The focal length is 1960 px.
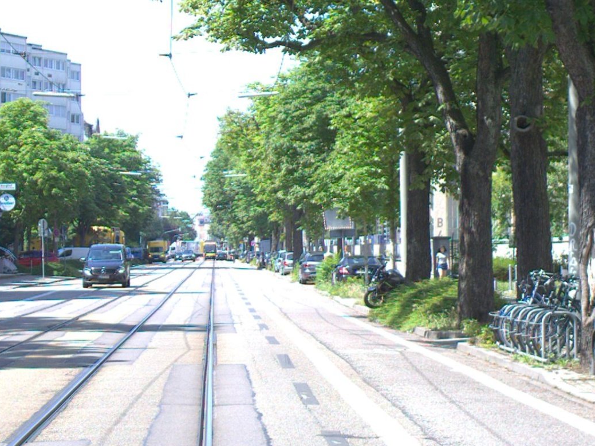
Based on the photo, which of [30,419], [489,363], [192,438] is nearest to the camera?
[192,438]

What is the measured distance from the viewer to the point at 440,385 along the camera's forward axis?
21.8 metres

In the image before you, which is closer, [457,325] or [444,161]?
[457,325]

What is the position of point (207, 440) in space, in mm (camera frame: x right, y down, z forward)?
(-695, 1674, 15144)

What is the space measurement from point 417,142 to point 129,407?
28.0m

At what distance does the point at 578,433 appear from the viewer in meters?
16.2

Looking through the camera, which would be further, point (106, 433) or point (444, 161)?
point (444, 161)

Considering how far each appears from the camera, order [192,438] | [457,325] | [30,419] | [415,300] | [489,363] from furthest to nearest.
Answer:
[415,300] > [457,325] > [489,363] > [30,419] > [192,438]

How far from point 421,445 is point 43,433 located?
316 centimetres

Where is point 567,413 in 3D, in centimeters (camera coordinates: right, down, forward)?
(251, 175, 1825)

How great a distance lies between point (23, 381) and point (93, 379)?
881 millimetres

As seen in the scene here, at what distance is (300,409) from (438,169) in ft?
97.6

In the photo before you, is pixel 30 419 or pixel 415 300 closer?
pixel 30 419

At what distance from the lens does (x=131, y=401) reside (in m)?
19.2

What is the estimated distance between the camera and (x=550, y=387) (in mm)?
22092

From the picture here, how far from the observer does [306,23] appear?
46.3 meters

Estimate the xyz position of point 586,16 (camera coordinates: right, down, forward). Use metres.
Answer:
(3.48, -2.48, 23.85)

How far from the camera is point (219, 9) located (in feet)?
141

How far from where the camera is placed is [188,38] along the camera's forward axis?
150ft

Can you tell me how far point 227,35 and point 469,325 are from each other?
830cm

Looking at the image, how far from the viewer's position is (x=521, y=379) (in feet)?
75.4

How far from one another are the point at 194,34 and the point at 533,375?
22744mm

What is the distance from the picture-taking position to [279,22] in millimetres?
44142
